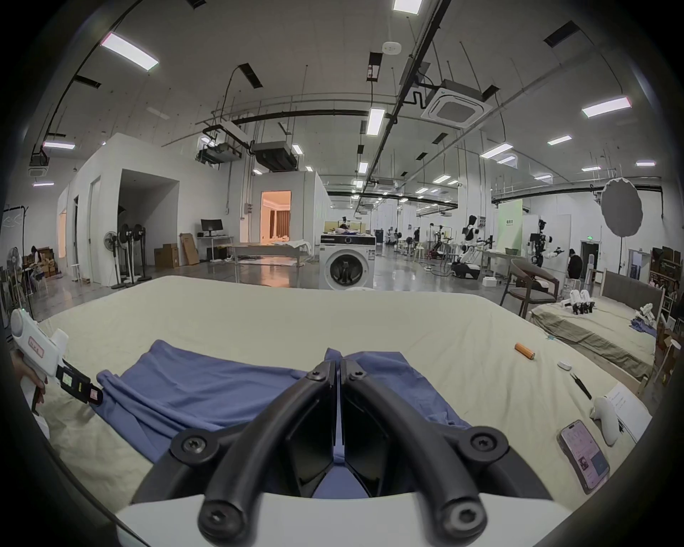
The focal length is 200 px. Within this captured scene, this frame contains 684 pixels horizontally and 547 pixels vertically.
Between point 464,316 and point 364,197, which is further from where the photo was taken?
point 364,197

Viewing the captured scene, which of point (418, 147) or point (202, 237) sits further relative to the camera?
point (418, 147)

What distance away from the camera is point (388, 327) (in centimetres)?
62.1

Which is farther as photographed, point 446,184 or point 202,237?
point 446,184

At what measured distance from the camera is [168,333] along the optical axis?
44.0 centimetres

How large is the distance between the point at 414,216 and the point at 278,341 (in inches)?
332.65

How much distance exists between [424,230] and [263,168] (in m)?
6.923

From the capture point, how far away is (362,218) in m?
8.121

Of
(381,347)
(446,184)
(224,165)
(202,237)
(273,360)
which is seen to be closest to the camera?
(273,360)

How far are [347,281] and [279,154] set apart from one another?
5.074 meters

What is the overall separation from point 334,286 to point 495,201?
1068.4cm

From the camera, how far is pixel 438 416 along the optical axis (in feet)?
0.829

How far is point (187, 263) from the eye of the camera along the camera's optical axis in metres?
4.543

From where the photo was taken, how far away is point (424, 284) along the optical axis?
372.6cm

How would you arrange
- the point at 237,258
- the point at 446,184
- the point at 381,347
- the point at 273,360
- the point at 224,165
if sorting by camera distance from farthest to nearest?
the point at 446,184
the point at 224,165
the point at 237,258
the point at 381,347
the point at 273,360

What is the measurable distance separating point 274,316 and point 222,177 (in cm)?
734.7

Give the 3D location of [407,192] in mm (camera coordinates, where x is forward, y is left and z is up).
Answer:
(8107, -2838, 3558)

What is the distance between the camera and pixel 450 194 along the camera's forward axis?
7806 millimetres

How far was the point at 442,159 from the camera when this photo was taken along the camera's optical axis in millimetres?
7123

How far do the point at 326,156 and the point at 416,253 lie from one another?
592.5 cm

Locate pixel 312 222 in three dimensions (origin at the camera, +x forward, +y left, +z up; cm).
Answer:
(692.9, 106.2, 182.7)

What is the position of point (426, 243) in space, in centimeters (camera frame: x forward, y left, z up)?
(776.5, -345.9, 126.2)

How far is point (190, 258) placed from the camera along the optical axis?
180.58 inches
